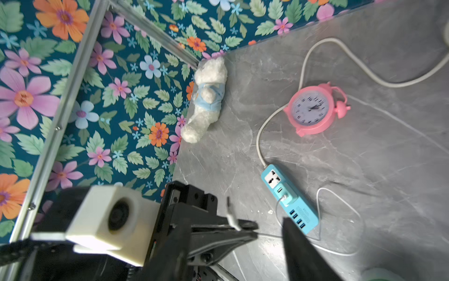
Prompt: If rows were numbered upward starting from the bottom edge, which of the pink alarm clock or the adapter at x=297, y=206 would be in a higher-numbered row?
Response: the pink alarm clock

Prompt: Would a gripper starting at the left edge of the image have more or less risk of hitting the pink alarm clock than one at the right edge?
Response: less

Prompt: When packing items in order from the camera's right side to its left side, would the gripper be packed after the pink alarm clock?
Response: yes

